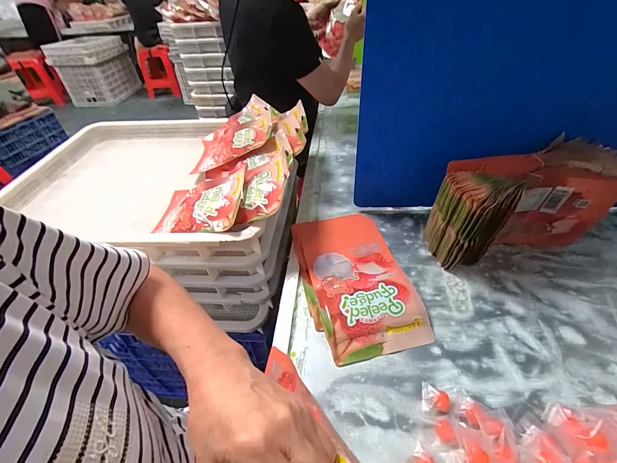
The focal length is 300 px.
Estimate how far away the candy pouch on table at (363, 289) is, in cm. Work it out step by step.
Endpoints: (343, 215), (380, 355)
Real span: about 25.7 cm
Span in pixels = sqrt((380 - 343)^2 + (355 - 215)^2) = 145 px
Depth = focal length * real span / span in pixels = 300 * 25.7 / 145 = 53.2 cm
